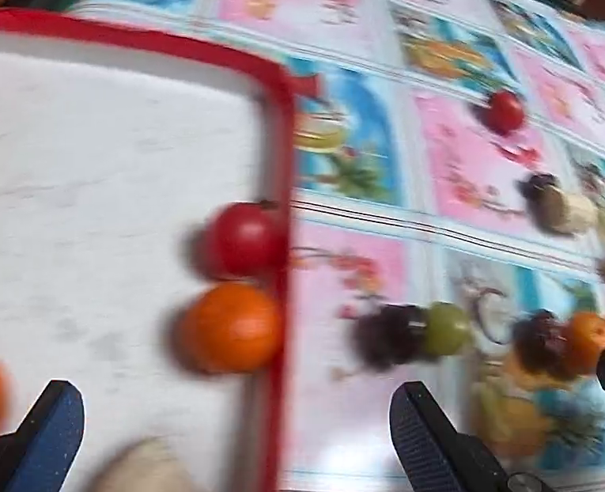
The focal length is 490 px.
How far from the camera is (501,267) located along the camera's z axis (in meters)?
0.274

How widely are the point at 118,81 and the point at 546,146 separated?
0.328 metres

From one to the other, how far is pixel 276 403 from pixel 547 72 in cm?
46.2

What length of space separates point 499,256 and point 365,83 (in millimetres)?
151

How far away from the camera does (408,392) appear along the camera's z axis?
10.2cm

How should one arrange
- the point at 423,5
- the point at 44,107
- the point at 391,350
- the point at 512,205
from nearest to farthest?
the point at 391,350 → the point at 44,107 → the point at 512,205 → the point at 423,5

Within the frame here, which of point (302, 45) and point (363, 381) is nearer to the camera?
point (363, 381)

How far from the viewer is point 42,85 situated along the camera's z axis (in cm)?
23.9

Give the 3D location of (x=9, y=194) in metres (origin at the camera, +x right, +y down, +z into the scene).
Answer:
(-0.136, -0.025, 0.198)

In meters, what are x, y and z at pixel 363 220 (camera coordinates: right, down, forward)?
(0.033, -0.014, 0.262)

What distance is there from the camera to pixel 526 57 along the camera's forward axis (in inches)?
17.93

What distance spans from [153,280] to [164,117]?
0.333 feet

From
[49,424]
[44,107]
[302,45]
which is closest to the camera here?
[49,424]

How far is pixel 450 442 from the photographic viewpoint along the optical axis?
84 mm

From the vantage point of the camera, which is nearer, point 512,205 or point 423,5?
point 512,205

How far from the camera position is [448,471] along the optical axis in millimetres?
77

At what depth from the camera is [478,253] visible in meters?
0.273

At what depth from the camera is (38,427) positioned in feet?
0.270

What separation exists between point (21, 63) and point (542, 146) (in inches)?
15.15

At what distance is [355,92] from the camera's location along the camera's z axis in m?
0.323

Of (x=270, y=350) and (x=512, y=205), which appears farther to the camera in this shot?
(x=512, y=205)

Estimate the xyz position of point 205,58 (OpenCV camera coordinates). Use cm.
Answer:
(-5.4, -10.9, 26.5)

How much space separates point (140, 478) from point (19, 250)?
11.5 centimetres
